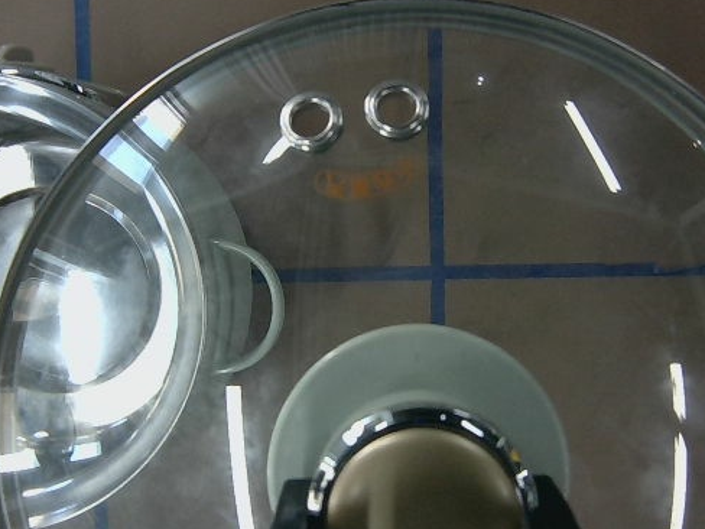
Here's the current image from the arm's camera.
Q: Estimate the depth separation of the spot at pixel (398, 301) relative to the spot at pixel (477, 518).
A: Around 31.7cm, I think.
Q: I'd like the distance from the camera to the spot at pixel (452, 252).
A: Around 46.3cm.
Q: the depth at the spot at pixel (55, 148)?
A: Around 41.1cm.
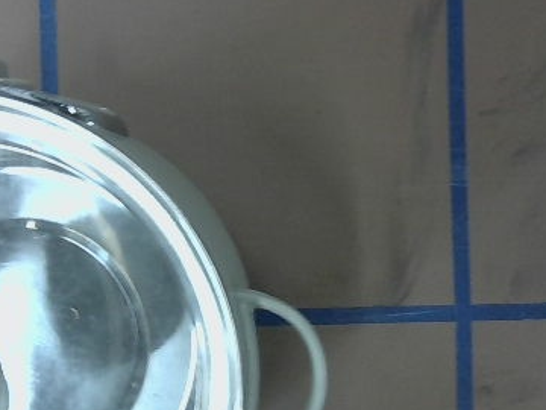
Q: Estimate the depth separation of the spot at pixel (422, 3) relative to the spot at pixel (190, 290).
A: Around 13.4cm, I think.
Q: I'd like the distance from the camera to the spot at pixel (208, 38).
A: Around 42.0cm.
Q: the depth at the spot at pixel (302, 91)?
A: Around 42.0cm.
